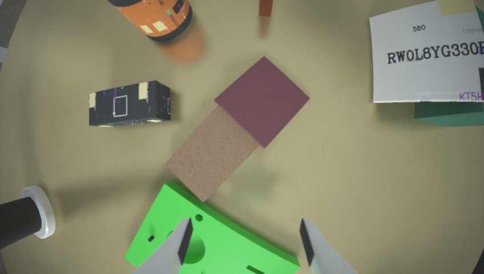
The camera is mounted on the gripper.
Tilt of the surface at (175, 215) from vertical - 90°
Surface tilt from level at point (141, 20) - 90°
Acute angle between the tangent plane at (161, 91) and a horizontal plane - 90°
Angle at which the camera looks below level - 87°
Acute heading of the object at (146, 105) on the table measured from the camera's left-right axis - 4°
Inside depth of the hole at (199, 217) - 1 centimeter
